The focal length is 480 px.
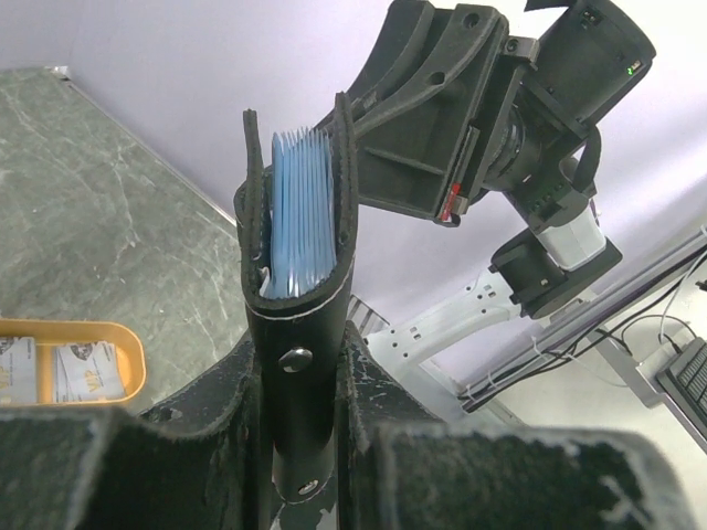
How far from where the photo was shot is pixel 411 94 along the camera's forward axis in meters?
0.21

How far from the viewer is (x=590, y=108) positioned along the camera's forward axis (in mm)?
295

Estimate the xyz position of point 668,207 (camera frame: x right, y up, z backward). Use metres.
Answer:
(0.478, 0.088, -0.742)

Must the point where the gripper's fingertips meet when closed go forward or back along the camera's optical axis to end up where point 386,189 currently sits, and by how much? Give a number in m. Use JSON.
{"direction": "forward", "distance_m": 0.082}

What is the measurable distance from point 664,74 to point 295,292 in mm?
771

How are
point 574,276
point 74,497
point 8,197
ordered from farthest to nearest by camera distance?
point 8,197 > point 574,276 > point 74,497

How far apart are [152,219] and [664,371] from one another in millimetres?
765

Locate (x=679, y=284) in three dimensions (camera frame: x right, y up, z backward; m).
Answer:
(0.479, -0.028, -0.718)

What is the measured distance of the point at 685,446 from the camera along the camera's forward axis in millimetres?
1041

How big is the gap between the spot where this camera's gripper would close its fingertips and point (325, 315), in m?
0.06

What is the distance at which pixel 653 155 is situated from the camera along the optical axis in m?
0.71

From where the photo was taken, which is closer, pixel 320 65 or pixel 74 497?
pixel 74 497

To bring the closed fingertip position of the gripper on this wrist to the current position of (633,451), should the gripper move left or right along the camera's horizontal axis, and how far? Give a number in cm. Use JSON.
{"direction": "right", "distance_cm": 3.2}

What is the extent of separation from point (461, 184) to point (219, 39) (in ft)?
2.27

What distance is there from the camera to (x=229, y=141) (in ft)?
2.83

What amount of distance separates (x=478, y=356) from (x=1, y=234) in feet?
2.58

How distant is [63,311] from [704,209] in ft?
2.97

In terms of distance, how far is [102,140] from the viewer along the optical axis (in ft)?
2.64

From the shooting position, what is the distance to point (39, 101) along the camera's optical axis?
774 millimetres

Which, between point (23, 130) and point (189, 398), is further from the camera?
point (23, 130)

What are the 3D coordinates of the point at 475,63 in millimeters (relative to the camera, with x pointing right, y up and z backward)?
(58, 95, -228)

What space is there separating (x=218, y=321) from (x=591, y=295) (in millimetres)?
604

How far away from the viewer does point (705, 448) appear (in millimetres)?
562

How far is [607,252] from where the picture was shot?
1.753 ft

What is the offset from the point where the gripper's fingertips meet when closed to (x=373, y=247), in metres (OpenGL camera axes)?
(0.049, 0.050, -0.729)

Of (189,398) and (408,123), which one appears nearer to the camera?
(189,398)

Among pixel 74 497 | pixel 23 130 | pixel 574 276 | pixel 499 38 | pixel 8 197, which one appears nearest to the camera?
pixel 74 497
